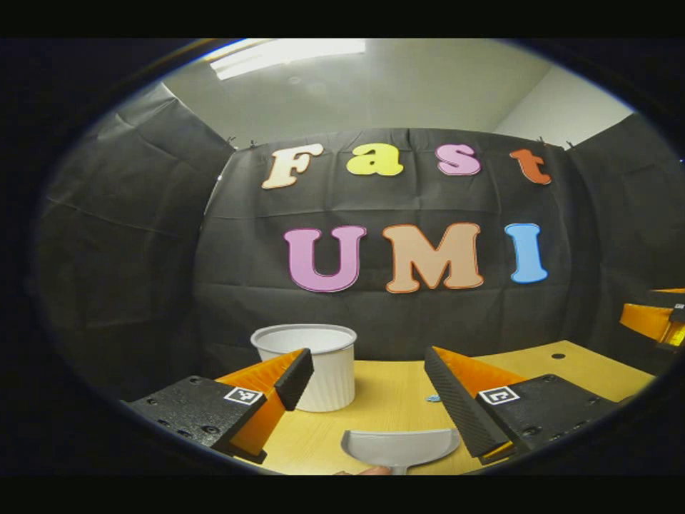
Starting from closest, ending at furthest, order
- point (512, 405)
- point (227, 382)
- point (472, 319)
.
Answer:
point (512, 405) < point (227, 382) < point (472, 319)

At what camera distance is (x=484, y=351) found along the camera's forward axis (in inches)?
22.33

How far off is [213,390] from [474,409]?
9.9cm

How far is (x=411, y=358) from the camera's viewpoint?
0.630 meters

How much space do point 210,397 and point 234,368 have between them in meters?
0.916

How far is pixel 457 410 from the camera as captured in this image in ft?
0.209

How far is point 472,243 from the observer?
0.635m

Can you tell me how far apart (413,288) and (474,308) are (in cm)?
21.6

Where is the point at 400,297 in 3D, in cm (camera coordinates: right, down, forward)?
(17.6, 14.1, 66.3)

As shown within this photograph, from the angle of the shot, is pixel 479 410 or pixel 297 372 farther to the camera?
pixel 297 372

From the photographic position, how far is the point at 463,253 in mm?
638

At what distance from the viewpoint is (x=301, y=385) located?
0.109 m

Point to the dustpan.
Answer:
(400, 448)

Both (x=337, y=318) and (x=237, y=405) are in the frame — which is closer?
(x=237, y=405)

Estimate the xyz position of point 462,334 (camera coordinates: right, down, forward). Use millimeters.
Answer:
(369, 280, 600)

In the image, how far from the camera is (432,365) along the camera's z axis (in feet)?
0.351

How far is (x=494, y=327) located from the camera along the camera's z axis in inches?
22.48

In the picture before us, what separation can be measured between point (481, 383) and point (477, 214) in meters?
0.735
